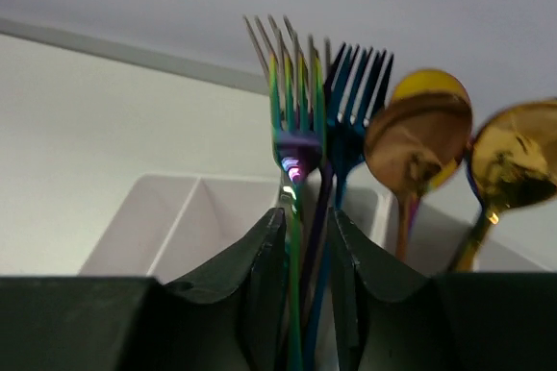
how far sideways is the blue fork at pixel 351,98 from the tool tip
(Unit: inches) Right by 0.7 in.
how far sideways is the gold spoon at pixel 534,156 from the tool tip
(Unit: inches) Right by 3.3 in.
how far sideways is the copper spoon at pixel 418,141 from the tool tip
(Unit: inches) Right by 1.6 in.
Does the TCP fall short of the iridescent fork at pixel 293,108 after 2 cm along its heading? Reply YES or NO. YES.
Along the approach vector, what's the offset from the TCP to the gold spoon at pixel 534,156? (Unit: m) 0.010 m.
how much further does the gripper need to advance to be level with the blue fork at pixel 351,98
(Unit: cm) 3.9 cm.
